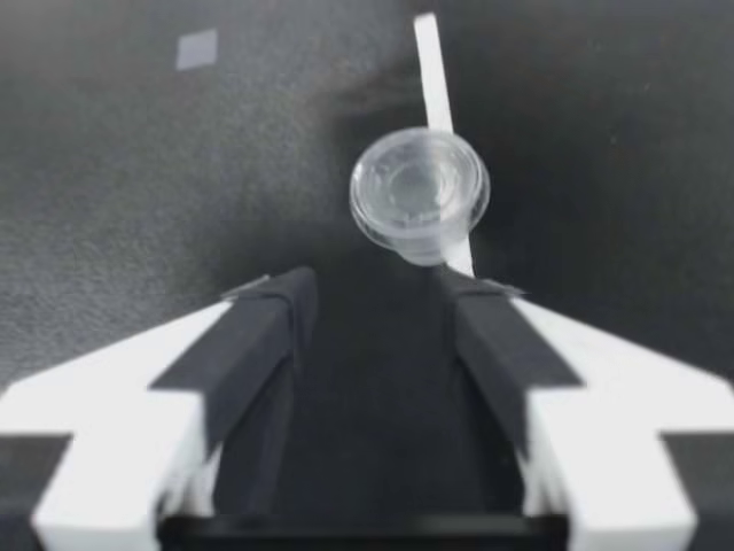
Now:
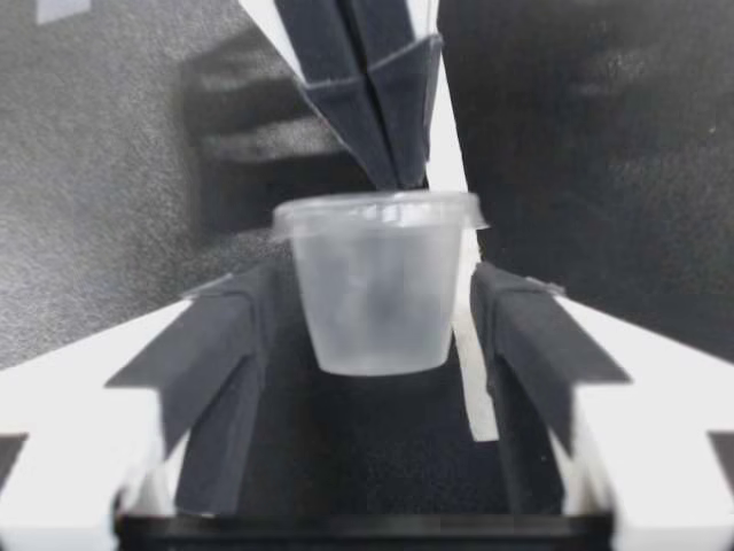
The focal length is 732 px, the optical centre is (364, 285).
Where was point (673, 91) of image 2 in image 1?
[588, 118]
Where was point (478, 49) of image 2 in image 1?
[470, 92]
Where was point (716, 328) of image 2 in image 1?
[605, 247]
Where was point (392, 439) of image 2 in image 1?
[402, 308]
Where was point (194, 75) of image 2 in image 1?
[285, 102]
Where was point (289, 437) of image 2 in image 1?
[335, 308]
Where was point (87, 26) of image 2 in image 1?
[215, 72]
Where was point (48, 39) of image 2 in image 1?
[187, 79]
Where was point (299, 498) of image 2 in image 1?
[340, 343]
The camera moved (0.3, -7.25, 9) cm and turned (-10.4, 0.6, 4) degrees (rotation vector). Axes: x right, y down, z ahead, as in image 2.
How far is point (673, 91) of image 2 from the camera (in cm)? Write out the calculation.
Match in image 1: (588, 118)
Lens distortion: small
Corrected for the turn = (588, 118) rotated by (10.4, -0.6, -4) degrees = (576, -45)
Parallax in y = -45 - 91 = -136 px
Pixels from centre = -45 - 285 = -330 px
Depth = (focal length × move down - pixels from centre × move ahead) / parallax = (732 × (-7.25) - (-330) × 9) / (-136) = (-5307 - (-2970)) / (-136) = -2337 / (-136) = 17.2 cm
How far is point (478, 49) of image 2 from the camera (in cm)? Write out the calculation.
Match in image 1: (470, 92)
Lens distortion: small
Corrected for the turn = (470, 92) rotated by (10.4, -0.6, -4) degrees = (450, -66)
Parallax in y = -66 - 49 = -115 px
Pixels from centre = -66 - 285 = -351 px
Depth = (focal length × move down - pixels from centre × move ahead) / parallax = (732 × (-7.25) - (-351) × 9) / (-115) = (-5307 - (-3159)) / (-115) = -2148 / (-115) = 18.7 cm
